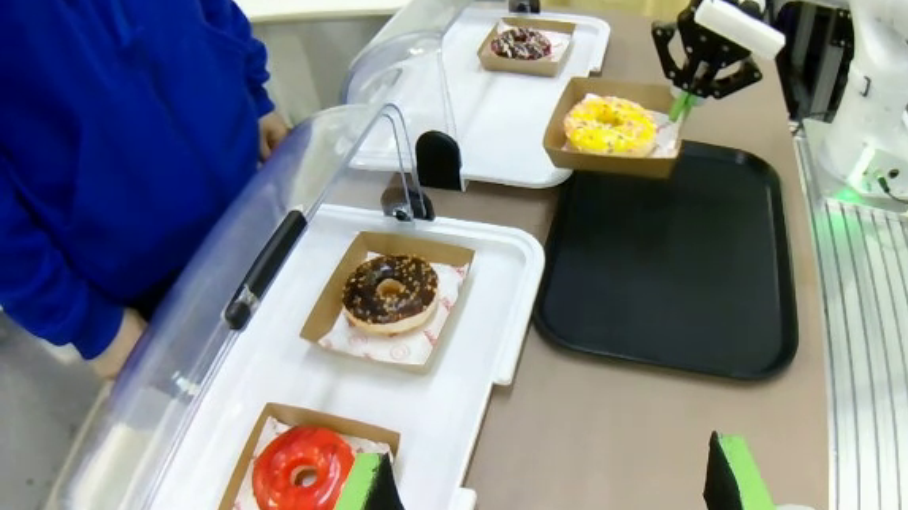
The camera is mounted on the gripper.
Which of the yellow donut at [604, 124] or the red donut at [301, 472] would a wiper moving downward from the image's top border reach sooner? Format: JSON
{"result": "the yellow donut"}
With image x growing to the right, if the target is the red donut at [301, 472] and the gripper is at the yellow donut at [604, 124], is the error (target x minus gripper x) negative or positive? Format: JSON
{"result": "negative"}
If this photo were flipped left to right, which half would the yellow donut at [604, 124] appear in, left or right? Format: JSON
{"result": "left"}
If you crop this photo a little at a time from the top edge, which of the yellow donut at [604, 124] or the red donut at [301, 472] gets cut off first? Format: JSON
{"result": "the yellow donut"}
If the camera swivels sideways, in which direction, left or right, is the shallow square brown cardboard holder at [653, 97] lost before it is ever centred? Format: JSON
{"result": "left"}
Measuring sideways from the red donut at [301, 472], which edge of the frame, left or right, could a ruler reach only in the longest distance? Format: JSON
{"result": "right"}
